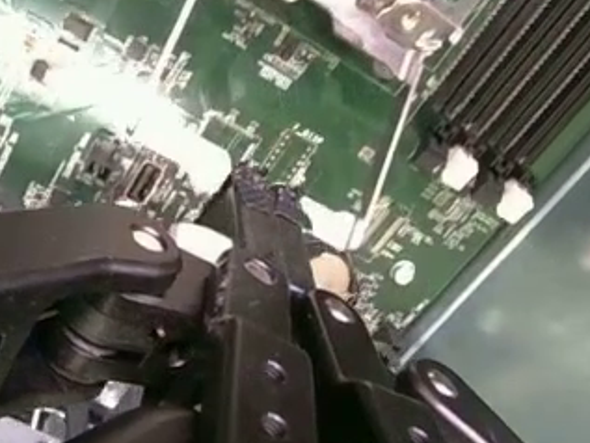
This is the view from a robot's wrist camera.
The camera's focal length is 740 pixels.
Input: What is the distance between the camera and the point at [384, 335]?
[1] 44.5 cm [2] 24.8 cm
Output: 2
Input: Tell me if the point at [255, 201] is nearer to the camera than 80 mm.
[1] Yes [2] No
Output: 2
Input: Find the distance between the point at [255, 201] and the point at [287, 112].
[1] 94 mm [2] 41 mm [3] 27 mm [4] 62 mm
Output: 4
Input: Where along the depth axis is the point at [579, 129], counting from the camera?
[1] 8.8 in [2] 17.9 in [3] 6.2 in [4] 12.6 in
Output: 1
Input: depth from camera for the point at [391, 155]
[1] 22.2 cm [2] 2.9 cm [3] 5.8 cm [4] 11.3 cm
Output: 1
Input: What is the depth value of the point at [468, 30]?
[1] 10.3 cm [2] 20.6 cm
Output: 2
